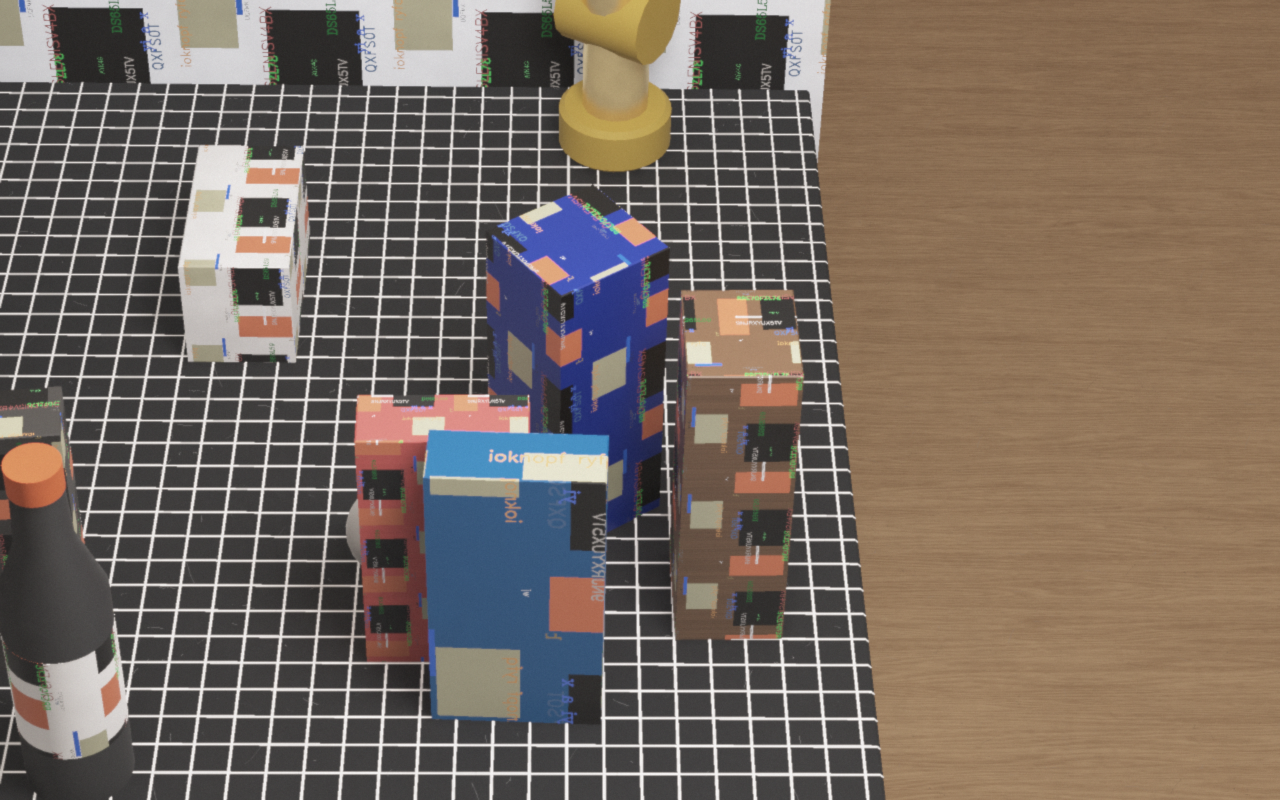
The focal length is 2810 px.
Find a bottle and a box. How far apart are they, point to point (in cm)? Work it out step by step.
Bottle: at (60, 641), depth ≈ 146.5 cm
Box: at (584, 333), depth ≈ 160.3 cm
Offset in the image plane ≈ 31.6 cm
Depth offset = 160.3 - 146.5 = 13.8 cm
Straight-line distance = √(offset in the image plane² + depth offset²) = √(31.6² + 13.8²) = 34.5 cm
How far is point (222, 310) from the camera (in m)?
1.806
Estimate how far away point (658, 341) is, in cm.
165.0
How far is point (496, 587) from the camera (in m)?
1.534
